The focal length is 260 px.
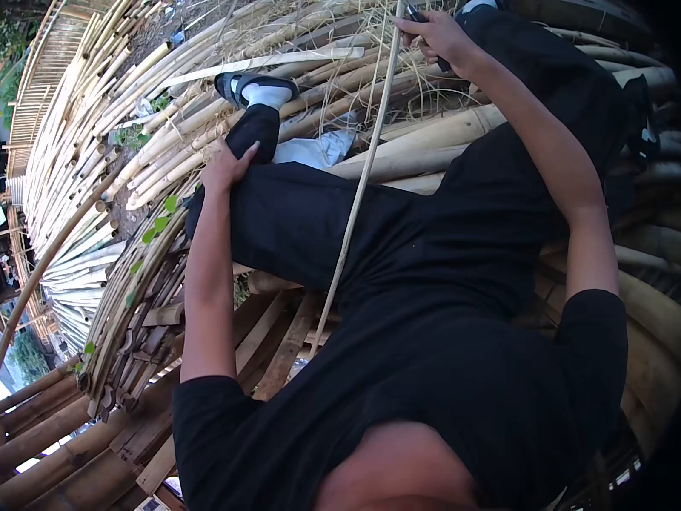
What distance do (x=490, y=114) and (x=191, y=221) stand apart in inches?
23.90

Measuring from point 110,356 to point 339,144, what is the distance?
72.6 centimetres

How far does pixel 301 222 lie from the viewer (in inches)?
16.81

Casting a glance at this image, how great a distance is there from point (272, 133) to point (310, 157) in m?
0.128

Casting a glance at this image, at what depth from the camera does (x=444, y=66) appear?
27.5cm

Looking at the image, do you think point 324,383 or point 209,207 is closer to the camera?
point 324,383

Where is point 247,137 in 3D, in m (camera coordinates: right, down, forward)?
(-0.199, -0.258, 0.504)

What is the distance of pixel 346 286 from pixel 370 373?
24.9cm

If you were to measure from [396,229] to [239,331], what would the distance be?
51.2cm

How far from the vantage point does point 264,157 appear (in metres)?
0.521

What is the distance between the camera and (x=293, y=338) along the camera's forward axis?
1.880 feet

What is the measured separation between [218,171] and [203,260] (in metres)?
0.186

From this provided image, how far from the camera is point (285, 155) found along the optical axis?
0.662 meters

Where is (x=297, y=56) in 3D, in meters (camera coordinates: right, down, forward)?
(-0.103, -0.563, 0.574)

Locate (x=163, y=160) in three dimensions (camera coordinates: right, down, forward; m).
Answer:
(-0.775, -0.420, 0.907)

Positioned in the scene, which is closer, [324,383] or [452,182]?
[324,383]

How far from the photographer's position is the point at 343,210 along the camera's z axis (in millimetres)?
424

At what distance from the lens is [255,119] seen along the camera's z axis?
530mm

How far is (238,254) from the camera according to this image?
0.447m

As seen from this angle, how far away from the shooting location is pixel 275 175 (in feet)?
1.469
